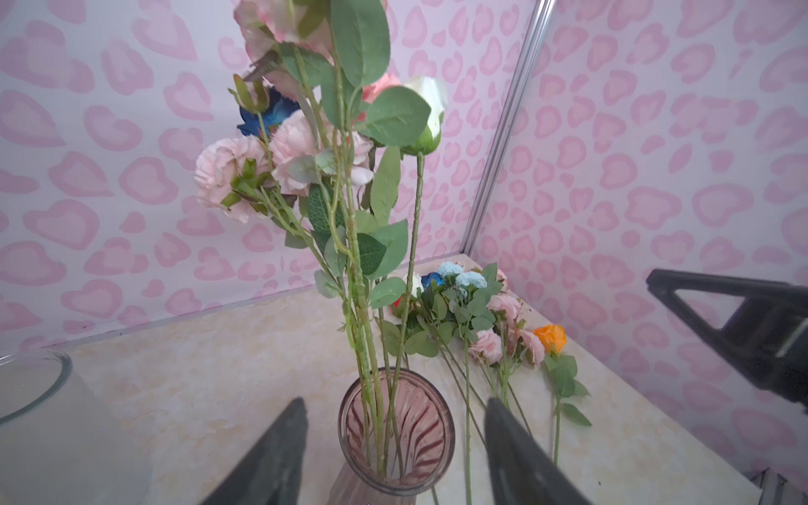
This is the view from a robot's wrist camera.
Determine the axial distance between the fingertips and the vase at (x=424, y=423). Around 10.3 cm forward.
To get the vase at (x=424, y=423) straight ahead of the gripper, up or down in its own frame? The gripper should go down.
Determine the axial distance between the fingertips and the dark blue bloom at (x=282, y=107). Around 23.7 cm forward.
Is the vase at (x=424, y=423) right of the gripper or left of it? Pretty sure it's right.
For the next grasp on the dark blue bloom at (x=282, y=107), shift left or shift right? From what I can see, left.
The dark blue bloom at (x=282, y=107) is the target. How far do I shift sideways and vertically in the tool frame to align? Go 10.2 cm left and 8.2 cm up.
